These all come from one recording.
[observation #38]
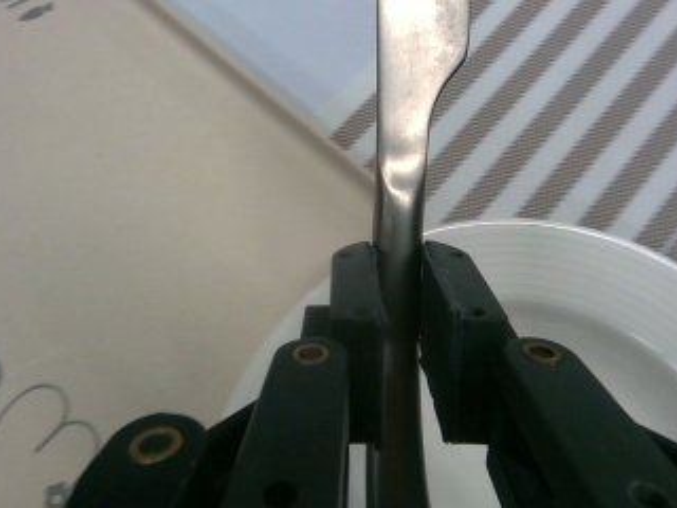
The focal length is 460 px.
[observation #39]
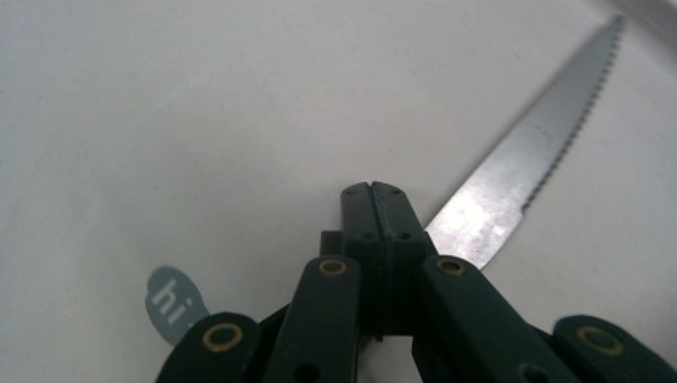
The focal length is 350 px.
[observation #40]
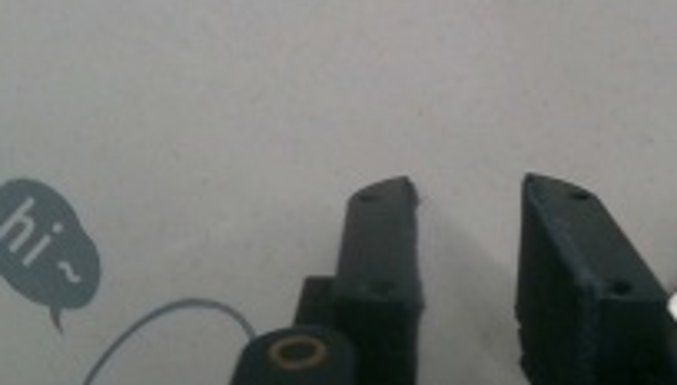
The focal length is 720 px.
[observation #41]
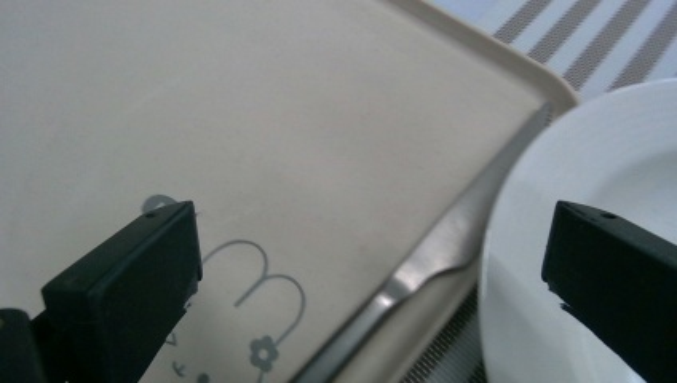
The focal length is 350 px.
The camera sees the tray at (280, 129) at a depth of 0.174 m.
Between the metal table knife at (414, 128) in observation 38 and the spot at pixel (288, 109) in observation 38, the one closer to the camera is the metal table knife at (414, 128) in observation 38.
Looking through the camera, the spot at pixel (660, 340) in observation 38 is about 0.155 m away.
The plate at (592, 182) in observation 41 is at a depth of 0.130 m.
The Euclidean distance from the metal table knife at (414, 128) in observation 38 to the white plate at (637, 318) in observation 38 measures 0.116 m.
